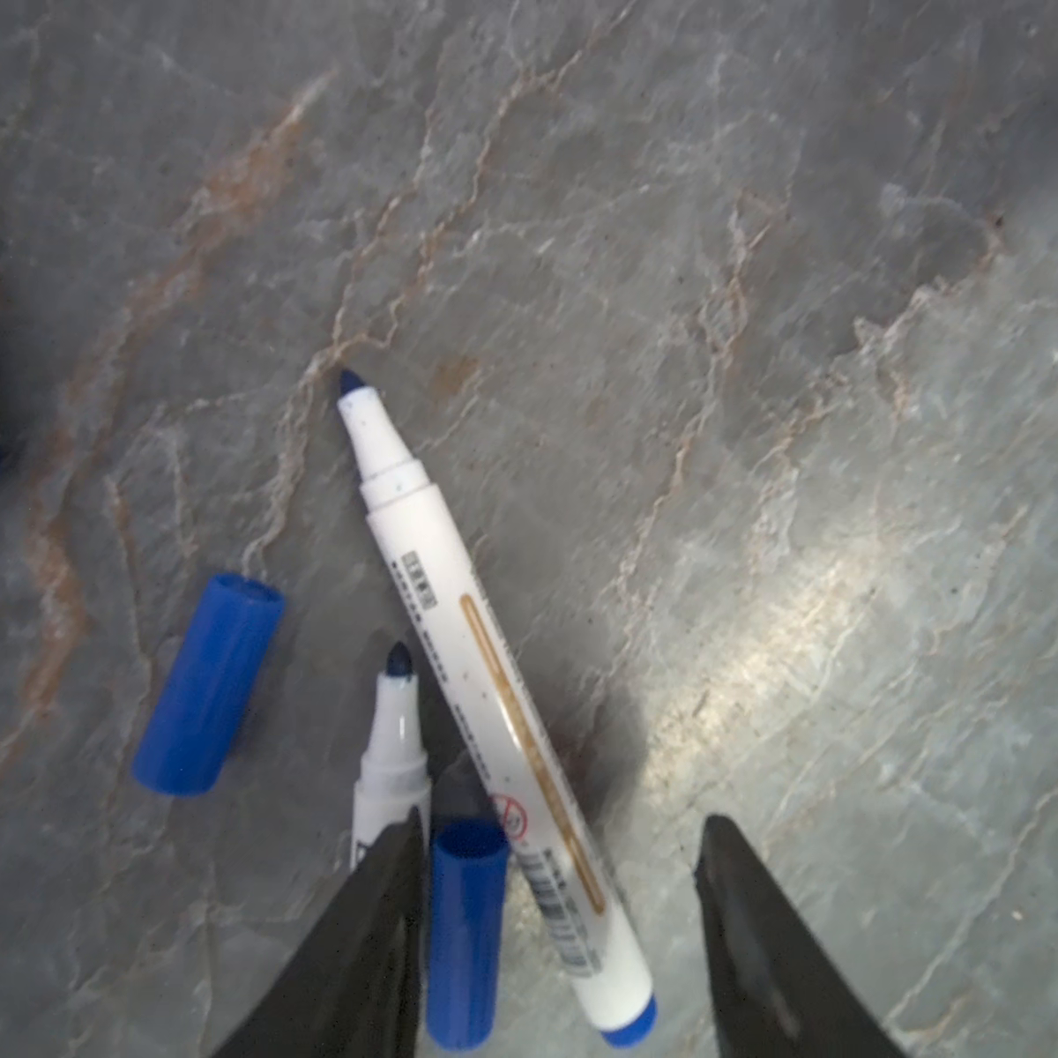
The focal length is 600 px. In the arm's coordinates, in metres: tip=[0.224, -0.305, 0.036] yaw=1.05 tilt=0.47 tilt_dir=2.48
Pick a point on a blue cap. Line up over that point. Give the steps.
Blue cap: at (466, 924)
Spot straight below the gripper: (537, 826)
Gap right in the picture ~ -0.013 m
Gap up in the picture ~ -0.016 m
Picture right, in the arm's axes = (cos(yaw), sin(yaw)) = (cos(1.05), sin(1.05)) = (0.498, 0.867)
Picture up, in the arm's axes = (-sin(yaw), cos(yaw)) = (-0.867, 0.498)
Move = gap right * picture right + gap up * picture up = -0.013 * (0.498, 0.867) + (-0.016) * (-0.867, 0.498) = (0.007, -0.019) m
Target = tip + move = (0.224, -0.305) + (0.007, -0.019) = (0.231, -0.324) m
Length of the move = sqrt(0.007**2 + (-0.019)**2) = 0.02025 m
Lined up before the move (within 0.02 m)? 0.02025 >= 0.02, so no
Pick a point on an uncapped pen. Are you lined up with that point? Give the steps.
Uncapped pen: at (495, 697)
Spot straight below the gripper: (537, 826)
Gap right in the picture ~ -0.008 m
Gap up in the picture ~ 0.022 m
Picture right, in the arm's axes = (cos(yaw), sin(yaw)) = (cos(1.05), sin(1.05)) = (0.498, 0.867)
Picture up, in the arm's axes = (-sin(yaw), cos(yaw)) = (-0.867, 0.498)
Move = gap right * picture right + gap up * picture up = -0.008 * (0.498, 0.867) + 0.022 * (-0.867, 0.498) = (-0.023, 0.004) m
Target = tip + move = (0.224, -0.305) + (-0.023, 0.004) = (0.201, -0.301) m
Length of the move = sqrt((-0.023)**2 + 0.004**2) = 0.023 m
Lined up (within 0.02 m)? 0.023 >= 0.02, so no
